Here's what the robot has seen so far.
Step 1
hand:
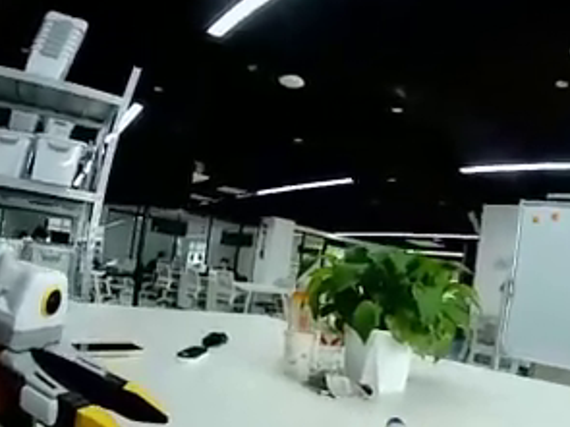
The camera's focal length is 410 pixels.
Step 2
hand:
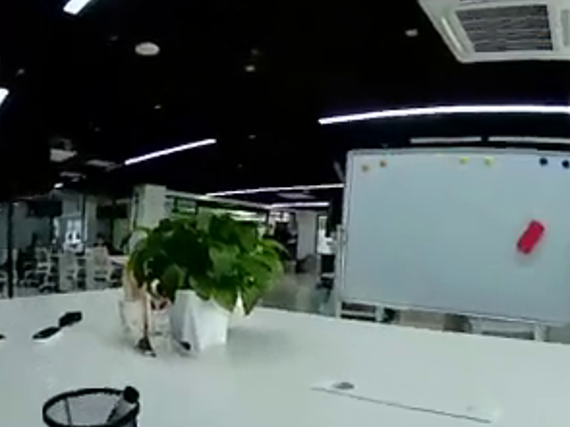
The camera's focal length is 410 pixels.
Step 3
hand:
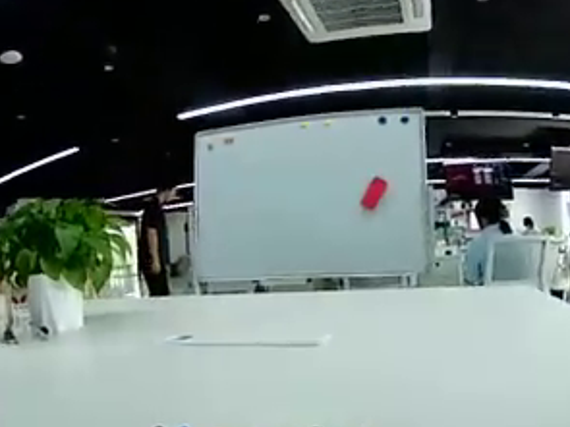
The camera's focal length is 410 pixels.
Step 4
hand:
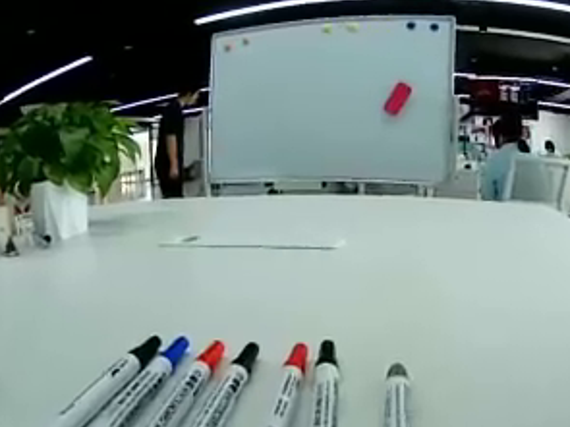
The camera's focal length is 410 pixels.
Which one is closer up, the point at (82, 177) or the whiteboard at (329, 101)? The point at (82, 177) is nearer the lens.
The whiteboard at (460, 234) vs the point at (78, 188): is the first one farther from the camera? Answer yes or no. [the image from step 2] No
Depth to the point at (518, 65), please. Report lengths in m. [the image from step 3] 3.57 m, roughly.
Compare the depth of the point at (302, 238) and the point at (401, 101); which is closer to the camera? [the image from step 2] The point at (401, 101) is closer.
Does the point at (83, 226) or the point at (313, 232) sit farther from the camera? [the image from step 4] The point at (83, 226) sits farther back.
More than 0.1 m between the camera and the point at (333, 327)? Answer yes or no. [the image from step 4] Yes
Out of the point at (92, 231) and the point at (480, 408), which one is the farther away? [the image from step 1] The point at (92, 231) lies farther out.
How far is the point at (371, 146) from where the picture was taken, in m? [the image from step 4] The depth is 1.36 m.
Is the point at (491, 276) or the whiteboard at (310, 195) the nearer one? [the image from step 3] Pretty sure it's the whiteboard at (310, 195).
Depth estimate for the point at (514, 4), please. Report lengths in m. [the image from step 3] It's 2.56 m away.
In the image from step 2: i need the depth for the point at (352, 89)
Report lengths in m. Approximately 4.04 m.
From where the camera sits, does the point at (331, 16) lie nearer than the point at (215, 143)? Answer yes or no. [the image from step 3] No
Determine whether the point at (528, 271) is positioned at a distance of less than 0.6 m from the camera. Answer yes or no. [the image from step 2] No
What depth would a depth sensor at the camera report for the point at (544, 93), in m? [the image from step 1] Estimated at 2.68 m.
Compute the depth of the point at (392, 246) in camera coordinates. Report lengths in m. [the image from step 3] I'd estimate 1.36 m.
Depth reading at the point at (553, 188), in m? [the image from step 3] It's about 2.80 m away.
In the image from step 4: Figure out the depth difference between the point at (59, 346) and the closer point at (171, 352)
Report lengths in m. Estimated 0.04 m.
